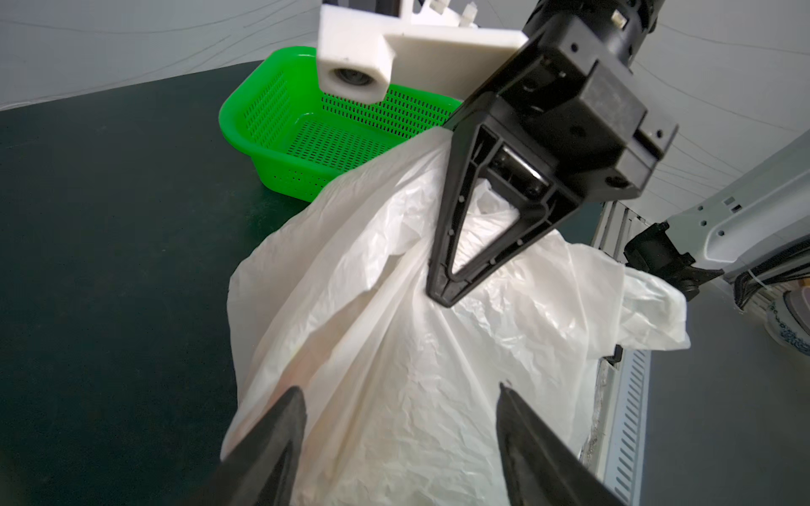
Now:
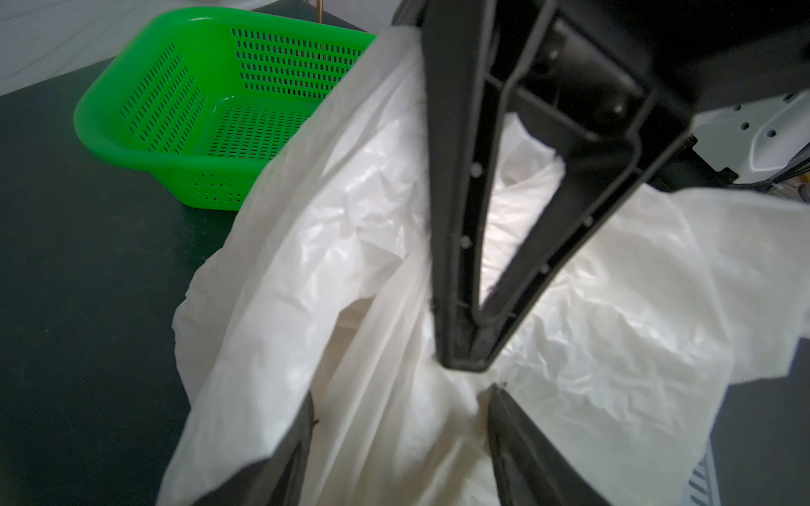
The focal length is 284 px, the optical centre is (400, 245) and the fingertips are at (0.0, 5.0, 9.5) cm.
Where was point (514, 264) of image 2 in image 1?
[478, 256]
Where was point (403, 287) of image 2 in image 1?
[418, 251]
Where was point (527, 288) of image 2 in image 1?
[482, 270]
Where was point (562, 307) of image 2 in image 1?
[502, 290]
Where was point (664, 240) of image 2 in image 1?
[559, 264]
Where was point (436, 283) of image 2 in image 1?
[433, 250]
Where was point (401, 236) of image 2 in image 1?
[422, 225]
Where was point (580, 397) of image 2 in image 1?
[507, 351]
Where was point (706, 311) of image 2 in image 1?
[576, 310]
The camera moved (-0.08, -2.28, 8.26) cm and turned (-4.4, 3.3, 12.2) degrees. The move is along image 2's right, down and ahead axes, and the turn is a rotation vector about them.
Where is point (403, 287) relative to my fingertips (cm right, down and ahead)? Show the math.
Same point in image 1: (418, 251)
Lens distortion: small
Without the rotation = (418, 251) rotated by (4.4, -3.3, -12.2) degrees = (400, 227)
Parallax in y = 227 − 287 = -60 px
Pixels from centre = 227 − 245 = -18 px
Depth = (focal length × move down − pixels from centre × move ahead) ÷ parallax = (284 × (-2.28) − (-18) × 8.26) ÷ (-60) = (-647.52 − (-148.68)) ÷ (-60) = -498.84 ÷ (-60) = 8.3 cm
Right of the camera = (x − centre x) × depth ÷ focal length = (403 − 400) × 8.3 ÷ 284 = 0.1 cm
Down from the camera = (y − centre y) × depth ÷ focal length = (287 − 245) × 8.3 ÷ 284 = 1.2 cm
Offset = (right, down, depth) − fingertips = (0.1, 1.2, 8.3) − (0.0, 5.0, 9.5) = (0.1, -3.8, -1.2) cm
Between the fingers? no
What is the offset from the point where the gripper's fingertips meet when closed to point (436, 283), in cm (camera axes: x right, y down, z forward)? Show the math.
Same point in image 1: (433, 250)
Lens distortion: small
Without the rotation = (433, 250) rotated by (4.4, -3.3, -12.2) degrees = (415, 223)
Parallax in y = 223 − 283 = -60 px
Pixels from centre = 223 − 245 = -22 px
Depth = (focal length × move down − pixels from centre × move ahead) ÷ parallax = (284 × (-2.28) − (-22) × 8.26) ÷ (-60) = (-647.52 − (-181.72)) ÷ (-60) = -465.8 ÷ (-60) = 7.8 cm
Right of the camera = (x − centre x) × depth ÷ focal length = (436 − 400) × 7.8 ÷ 284 = 1.0 cm
Down from the camera = (y − centre y) × depth ÷ focal length = (283 − 245) × 7.8 ÷ 284 = 1.0 cm
Offset = (right, down, depth) − fingertips = (1.0, 1.0, 7.8) − (0.0, 5.0, 9.5) = (1.0, -4.0, -1.7) cm
Between the fingers? no
